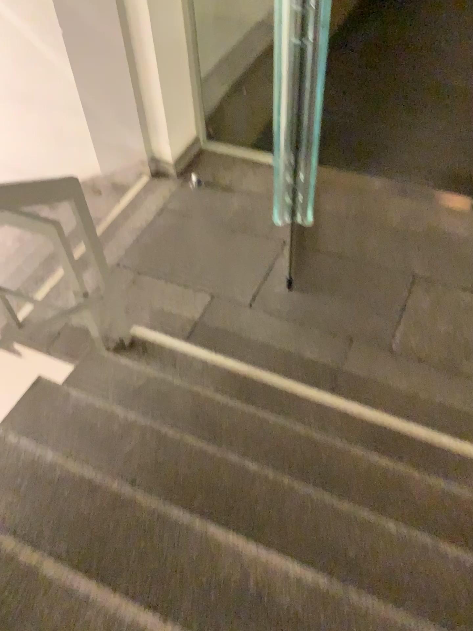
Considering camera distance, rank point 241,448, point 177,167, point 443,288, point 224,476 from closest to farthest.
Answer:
point 224,476 → point 241,448 → point 443,288 → point 177,167

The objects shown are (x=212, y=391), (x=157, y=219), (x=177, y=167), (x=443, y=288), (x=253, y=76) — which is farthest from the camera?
(x=253, y=76)

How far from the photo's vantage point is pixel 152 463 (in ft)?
5.96

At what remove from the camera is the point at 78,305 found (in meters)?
2.37

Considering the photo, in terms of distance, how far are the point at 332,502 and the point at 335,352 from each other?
1.05 metres

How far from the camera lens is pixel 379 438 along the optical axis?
2.15 metres

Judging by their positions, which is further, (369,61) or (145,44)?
(369,61)

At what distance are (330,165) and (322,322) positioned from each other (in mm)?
1443

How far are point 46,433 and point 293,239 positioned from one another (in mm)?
1747

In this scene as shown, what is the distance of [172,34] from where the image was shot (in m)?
3.14

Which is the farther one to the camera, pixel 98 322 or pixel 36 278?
pixel 36 278

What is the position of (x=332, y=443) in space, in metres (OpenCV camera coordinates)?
(0.38, 0.53, 2.08)

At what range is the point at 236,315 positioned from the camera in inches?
113

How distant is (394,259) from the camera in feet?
10.1

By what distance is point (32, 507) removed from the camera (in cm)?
157

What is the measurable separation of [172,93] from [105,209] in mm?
881

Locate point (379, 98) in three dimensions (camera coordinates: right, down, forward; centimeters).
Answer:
(118, -172, 431)

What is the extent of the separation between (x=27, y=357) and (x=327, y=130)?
2714mm

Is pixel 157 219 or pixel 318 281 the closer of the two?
pixel 318 281

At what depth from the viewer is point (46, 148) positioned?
4.11 meters

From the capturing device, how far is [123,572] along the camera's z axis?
1.43 metres

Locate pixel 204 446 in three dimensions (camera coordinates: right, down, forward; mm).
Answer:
(-110, 486, 1867)

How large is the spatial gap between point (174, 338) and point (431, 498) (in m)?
1.41
